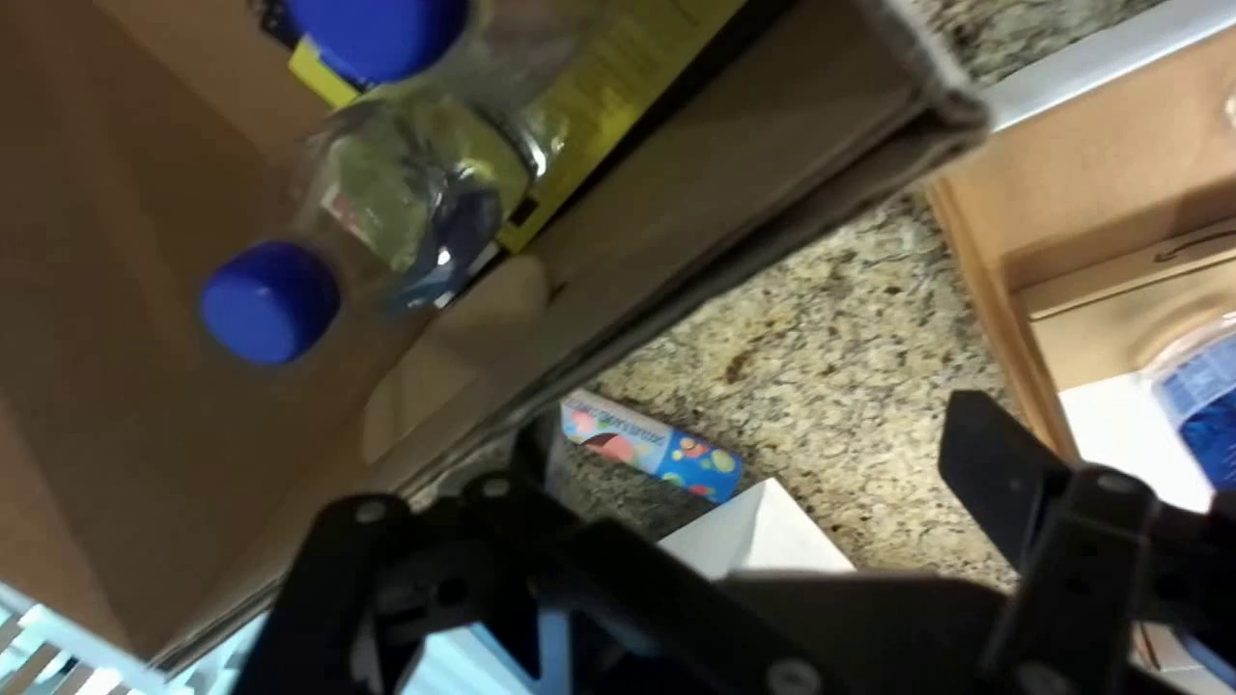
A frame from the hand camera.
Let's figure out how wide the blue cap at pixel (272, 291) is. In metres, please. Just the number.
0.033
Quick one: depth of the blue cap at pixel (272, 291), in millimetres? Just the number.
179
